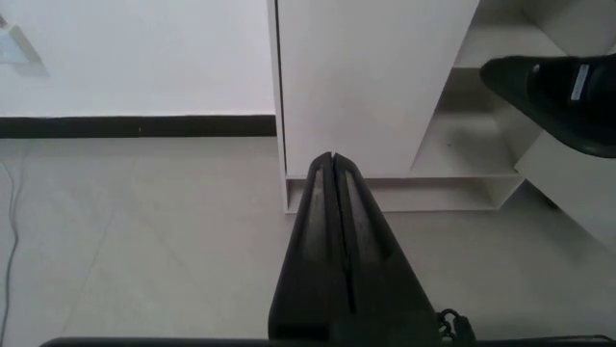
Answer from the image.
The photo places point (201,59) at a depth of 57.2 cm.
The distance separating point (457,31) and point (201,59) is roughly 43.0 cm.
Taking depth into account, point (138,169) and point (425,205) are 59.2 cm apart.
